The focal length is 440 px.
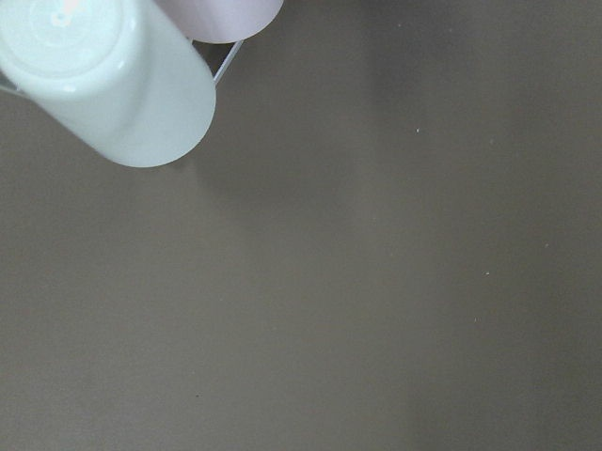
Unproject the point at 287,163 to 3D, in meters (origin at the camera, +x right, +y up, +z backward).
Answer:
(-0.011, 0.049, -0.331)

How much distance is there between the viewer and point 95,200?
1.046ft

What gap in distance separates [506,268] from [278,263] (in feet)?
0.618

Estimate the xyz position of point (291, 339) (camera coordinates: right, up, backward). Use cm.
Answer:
(-0.8, -8.9, -34.7)

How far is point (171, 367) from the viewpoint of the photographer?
339 mm

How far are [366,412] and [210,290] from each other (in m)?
0.164

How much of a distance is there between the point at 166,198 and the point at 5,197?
11.2 cm

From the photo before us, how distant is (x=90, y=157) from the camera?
0.315 meters

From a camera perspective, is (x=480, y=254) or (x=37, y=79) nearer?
(x=37, y=79)

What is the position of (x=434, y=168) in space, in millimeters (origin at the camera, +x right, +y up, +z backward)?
(104, 47, -345)

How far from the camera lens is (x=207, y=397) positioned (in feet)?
1.131

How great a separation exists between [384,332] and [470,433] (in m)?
0.122

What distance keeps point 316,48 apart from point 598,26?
0.230m

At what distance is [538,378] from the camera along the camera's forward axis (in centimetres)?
37.6

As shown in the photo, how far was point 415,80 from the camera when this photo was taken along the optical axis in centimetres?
33.5

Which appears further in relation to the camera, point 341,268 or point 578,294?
point 578,294

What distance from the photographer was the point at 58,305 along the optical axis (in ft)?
1.063

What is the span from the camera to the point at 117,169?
1.044ft

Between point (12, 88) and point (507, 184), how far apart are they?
0.374 metres

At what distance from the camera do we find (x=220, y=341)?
341 mm

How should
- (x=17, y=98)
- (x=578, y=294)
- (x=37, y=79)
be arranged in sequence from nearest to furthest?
(x=37, y=79) < (x=17, y=98) < (x=578, y=294)

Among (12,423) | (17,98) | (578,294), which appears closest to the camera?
(17,98)

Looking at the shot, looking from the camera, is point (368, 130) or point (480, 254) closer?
point (368, 130)
